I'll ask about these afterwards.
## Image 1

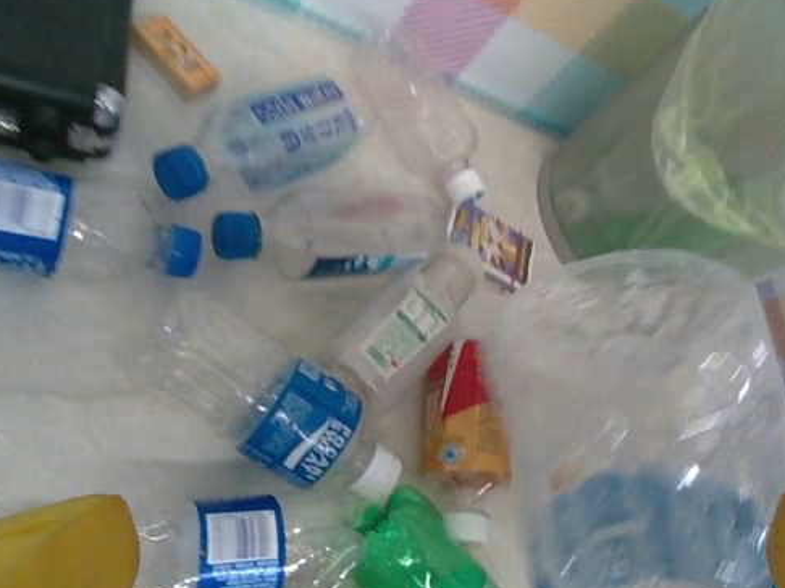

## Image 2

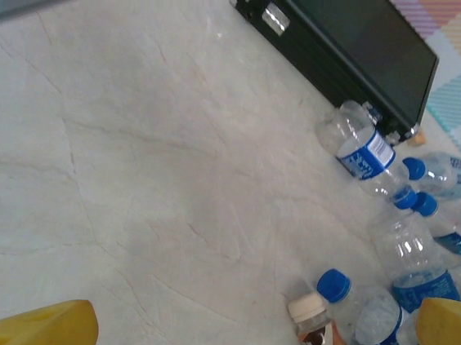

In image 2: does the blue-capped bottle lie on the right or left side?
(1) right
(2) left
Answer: (1)
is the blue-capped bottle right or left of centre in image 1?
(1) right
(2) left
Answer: (2)
